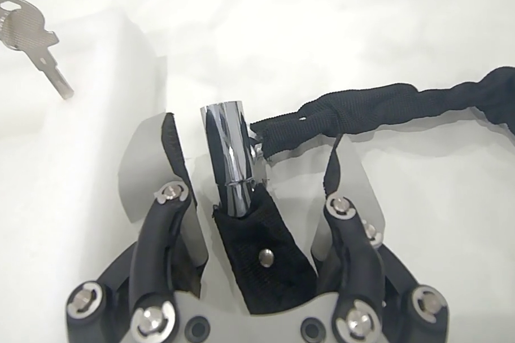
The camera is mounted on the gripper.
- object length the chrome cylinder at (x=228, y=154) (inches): 1.9
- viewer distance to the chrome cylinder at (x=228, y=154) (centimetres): 11.0
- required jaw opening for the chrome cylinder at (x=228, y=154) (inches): 0.7
